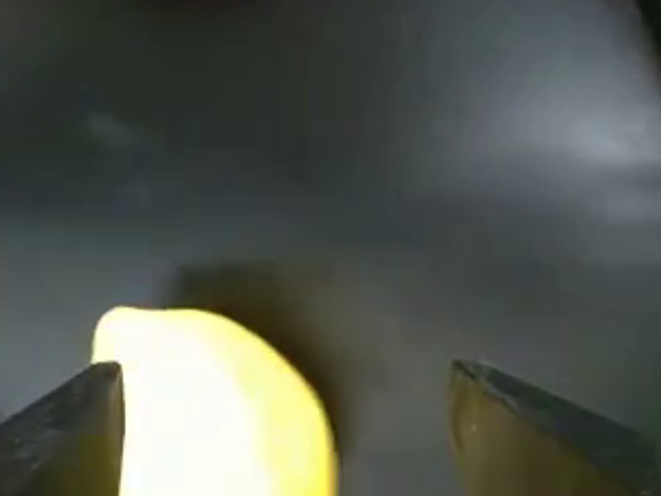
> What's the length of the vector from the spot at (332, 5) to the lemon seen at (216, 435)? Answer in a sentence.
I'd say 11cm.
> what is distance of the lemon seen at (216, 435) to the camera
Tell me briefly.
16cm from the camera.
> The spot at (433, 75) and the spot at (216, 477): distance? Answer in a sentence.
My estimate is 11cm.
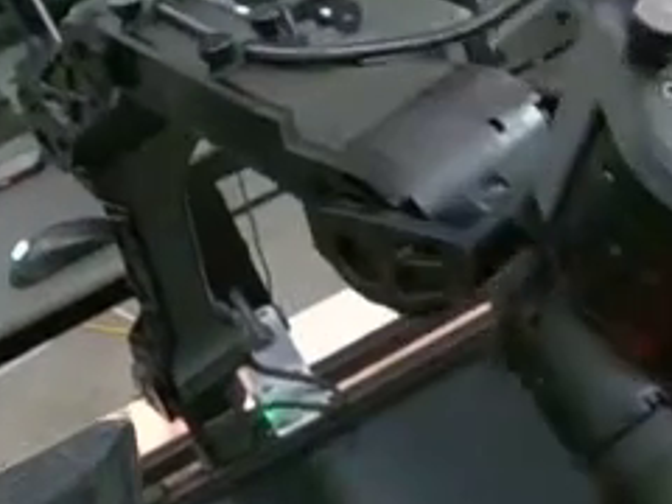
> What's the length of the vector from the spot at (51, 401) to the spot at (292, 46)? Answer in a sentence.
I'd say 244cm.
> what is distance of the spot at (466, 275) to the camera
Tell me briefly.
26cm from the camera.
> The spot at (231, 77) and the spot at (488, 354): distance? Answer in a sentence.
My estimate is 49cm.
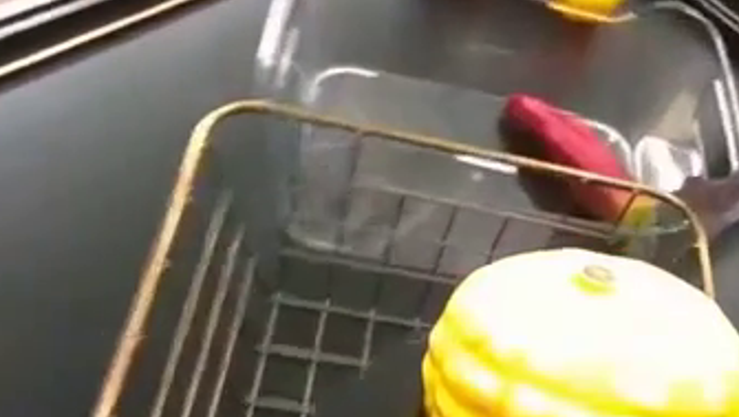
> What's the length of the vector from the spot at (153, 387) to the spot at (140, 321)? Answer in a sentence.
I'd say 13cm.
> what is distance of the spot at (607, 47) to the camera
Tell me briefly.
48cm from the camera.
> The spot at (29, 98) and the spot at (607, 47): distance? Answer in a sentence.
My estimate is 36cm.
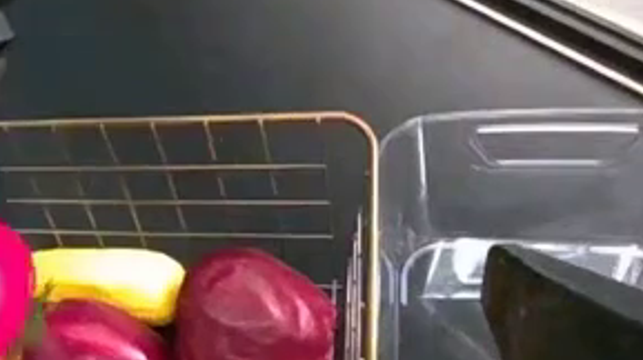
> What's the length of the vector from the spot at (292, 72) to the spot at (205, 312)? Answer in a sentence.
I'd say 24cm.
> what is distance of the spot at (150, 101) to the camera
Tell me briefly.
54cm from the camera.
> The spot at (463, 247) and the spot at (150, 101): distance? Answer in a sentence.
My estimate is 25cm.
